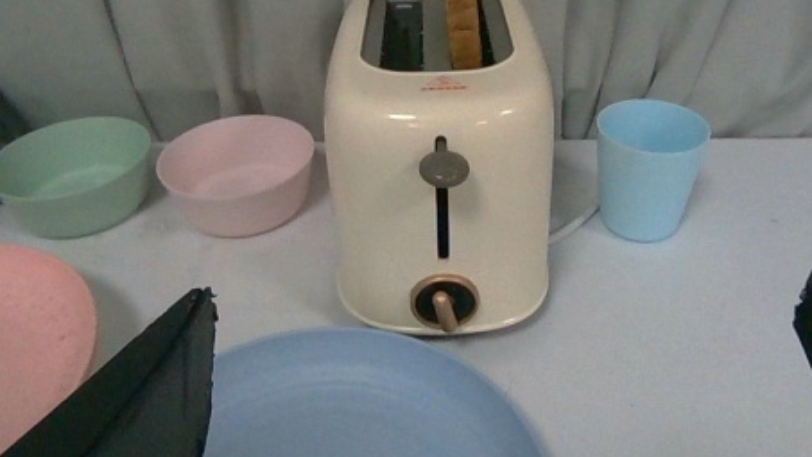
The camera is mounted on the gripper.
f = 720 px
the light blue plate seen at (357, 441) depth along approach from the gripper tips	16.6 cm
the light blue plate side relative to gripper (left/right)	left
